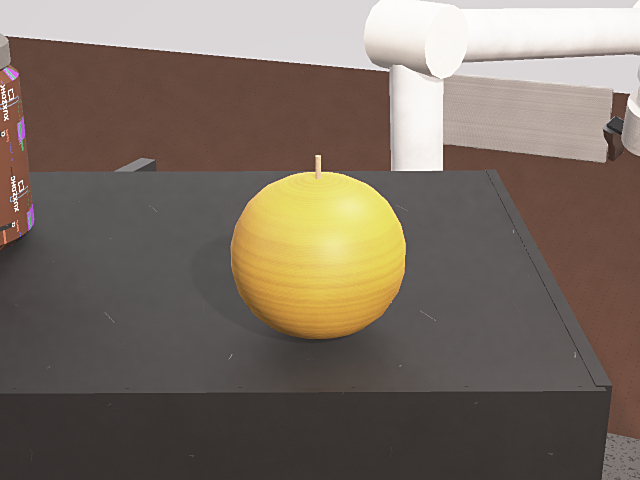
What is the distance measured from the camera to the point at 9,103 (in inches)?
21.79

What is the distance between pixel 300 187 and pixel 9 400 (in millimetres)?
150

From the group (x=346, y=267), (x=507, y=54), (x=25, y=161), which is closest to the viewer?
(x=346, y=267)

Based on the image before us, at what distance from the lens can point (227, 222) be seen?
0.615 metres

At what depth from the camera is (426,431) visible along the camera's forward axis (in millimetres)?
438

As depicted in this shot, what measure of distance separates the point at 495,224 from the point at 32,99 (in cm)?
459.8

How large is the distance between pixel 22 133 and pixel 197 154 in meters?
3.556

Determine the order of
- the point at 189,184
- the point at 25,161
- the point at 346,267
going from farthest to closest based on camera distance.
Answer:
the point at 189,184
the point at 25,161
the point at 346,267

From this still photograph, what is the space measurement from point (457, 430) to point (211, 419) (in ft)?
0.336

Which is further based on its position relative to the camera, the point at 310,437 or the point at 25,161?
the point at 25,161

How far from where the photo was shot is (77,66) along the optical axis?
5.601 meters

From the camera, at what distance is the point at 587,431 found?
439mm

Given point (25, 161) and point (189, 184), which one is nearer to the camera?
point (25, 161)

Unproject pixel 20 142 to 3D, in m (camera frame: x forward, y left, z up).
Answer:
(0.569, 0.162, 0.053)

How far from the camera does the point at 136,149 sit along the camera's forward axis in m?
4.167

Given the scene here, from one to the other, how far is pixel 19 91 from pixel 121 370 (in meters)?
0.197

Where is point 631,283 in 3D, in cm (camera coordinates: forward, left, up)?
(294.9, -87.3, -12.2)

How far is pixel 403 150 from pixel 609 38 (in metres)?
0.274

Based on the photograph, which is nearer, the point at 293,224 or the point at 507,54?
the point at 293,224

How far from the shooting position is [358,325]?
0.455 metres

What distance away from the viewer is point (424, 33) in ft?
2.954

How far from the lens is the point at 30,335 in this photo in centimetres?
47.9

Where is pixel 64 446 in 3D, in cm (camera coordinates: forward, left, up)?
(43.9, 10.7, -8.6)
